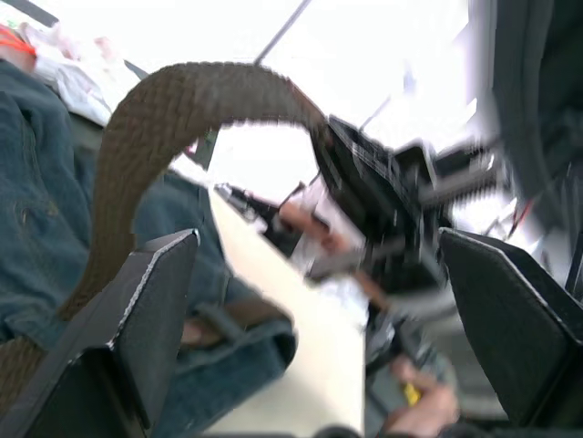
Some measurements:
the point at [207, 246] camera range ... 43.7 centimetres
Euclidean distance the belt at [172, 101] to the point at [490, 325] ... 10.5 centimetres
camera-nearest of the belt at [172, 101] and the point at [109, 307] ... The point at [109, 307]
